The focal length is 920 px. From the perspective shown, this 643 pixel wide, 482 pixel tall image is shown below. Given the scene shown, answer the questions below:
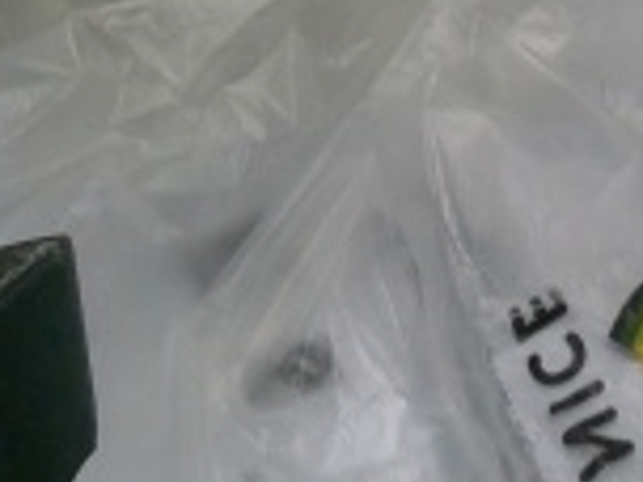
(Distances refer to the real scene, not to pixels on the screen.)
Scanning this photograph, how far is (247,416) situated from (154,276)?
0.04 m

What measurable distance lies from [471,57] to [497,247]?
1.96 inches

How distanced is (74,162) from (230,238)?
0.04 m

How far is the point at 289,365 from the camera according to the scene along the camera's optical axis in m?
0.22

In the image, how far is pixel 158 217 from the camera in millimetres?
207

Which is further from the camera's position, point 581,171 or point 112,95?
point 581,171

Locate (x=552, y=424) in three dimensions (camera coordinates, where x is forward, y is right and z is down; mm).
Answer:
(193, 50, 40)

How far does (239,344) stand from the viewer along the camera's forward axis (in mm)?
219

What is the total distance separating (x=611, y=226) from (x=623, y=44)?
2.13 inches

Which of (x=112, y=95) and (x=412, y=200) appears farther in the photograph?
(x=412, y=200)

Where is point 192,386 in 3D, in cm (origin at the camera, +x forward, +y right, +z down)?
(21.3, -2.8, 3.3)

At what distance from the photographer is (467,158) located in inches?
9.44

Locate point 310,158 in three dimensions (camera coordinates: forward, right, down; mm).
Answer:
(224, -2, -20)

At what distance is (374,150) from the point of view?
0.23 meters

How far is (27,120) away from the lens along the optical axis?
196 millimetres

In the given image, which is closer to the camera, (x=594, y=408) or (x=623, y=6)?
(x=594, y=408)

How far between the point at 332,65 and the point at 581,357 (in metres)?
0.09

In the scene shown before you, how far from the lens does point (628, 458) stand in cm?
18.3

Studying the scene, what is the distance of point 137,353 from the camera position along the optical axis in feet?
0.69

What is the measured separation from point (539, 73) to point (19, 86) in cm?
12.7

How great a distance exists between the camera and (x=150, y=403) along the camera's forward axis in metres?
0.21
